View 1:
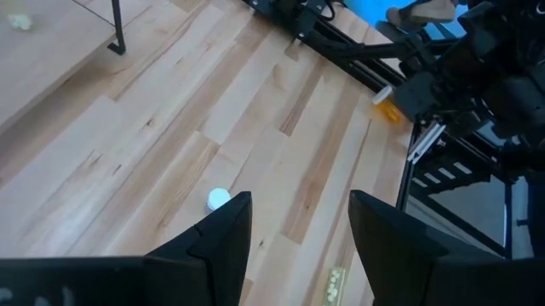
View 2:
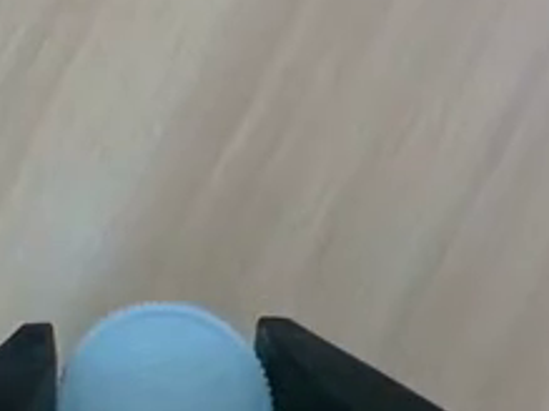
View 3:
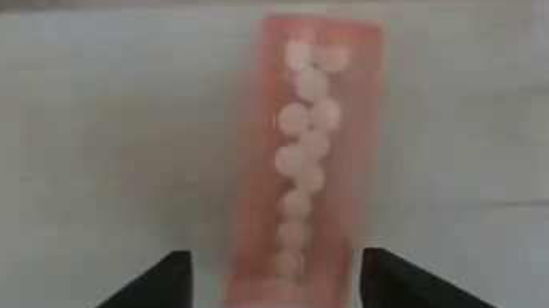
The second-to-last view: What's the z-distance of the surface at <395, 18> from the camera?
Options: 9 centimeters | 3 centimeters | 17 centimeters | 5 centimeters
17 centimeters
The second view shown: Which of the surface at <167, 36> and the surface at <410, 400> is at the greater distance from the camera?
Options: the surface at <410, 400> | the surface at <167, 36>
the surface at <167, 36>
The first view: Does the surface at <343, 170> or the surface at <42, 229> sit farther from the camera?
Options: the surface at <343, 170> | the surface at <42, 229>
the surface at <343, 170>
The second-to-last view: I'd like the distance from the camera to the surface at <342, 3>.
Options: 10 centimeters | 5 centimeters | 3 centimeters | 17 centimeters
17 centimeters
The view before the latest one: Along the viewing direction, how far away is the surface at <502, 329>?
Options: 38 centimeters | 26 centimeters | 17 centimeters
17 centimeters
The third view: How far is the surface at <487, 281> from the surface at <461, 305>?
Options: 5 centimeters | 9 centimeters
5 centimeters
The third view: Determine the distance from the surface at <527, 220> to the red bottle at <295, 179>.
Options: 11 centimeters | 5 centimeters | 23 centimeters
5 centimeters
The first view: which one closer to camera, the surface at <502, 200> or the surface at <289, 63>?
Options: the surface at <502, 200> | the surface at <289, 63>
the surface at <289, 63>
